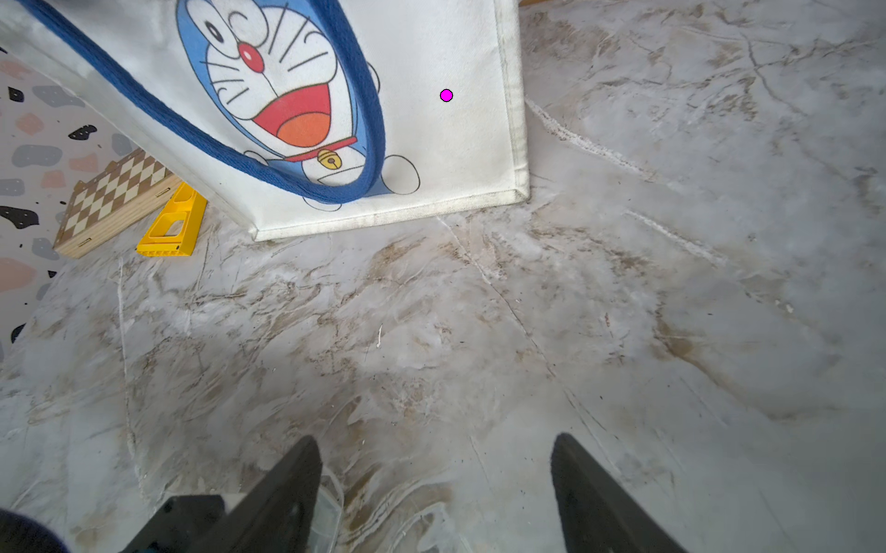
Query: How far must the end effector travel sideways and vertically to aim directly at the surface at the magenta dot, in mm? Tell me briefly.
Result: I'd say 4 mm right and 95 mm up.
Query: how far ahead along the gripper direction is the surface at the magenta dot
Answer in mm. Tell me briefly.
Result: That'd be 170 mm.
